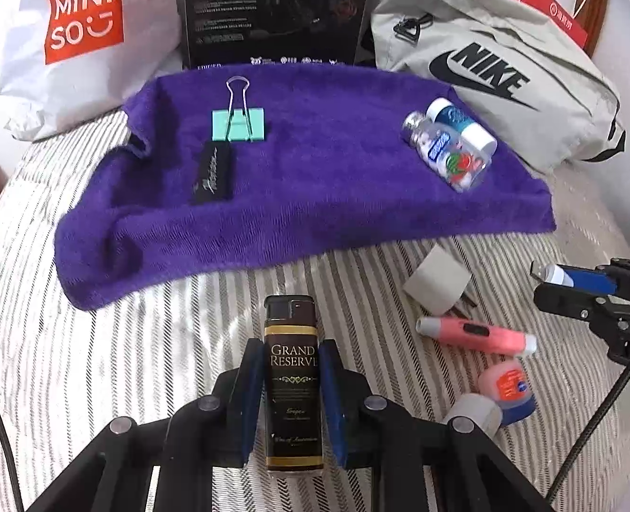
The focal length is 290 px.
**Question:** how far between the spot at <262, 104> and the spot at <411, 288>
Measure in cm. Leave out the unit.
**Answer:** 21.6

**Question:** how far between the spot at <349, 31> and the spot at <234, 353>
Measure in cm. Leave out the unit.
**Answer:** 37.3

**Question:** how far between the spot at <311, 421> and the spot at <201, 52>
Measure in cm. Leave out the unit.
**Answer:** 37.3

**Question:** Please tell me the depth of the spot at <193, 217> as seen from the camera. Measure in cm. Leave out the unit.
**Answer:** 12.9

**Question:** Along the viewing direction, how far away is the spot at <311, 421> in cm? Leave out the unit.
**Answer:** 10.0

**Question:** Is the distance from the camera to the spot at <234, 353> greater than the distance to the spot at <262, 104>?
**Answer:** Nope.

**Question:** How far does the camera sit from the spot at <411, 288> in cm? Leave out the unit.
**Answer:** 15.6

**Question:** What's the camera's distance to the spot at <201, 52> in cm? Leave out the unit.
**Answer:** 26.4

